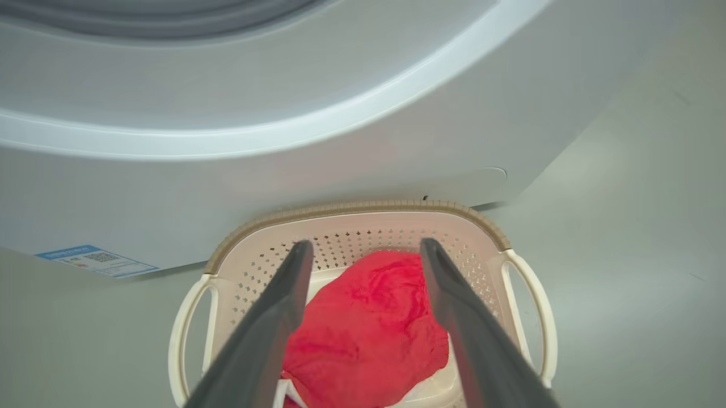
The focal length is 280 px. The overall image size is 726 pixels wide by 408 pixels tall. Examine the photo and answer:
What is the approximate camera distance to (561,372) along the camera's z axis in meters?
0.35

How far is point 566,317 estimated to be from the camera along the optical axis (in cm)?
37.8

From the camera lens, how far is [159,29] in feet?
0.43

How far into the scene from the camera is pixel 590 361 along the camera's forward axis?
363 millimetres

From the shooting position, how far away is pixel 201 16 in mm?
129

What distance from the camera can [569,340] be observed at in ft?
1.20

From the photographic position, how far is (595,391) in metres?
0.35
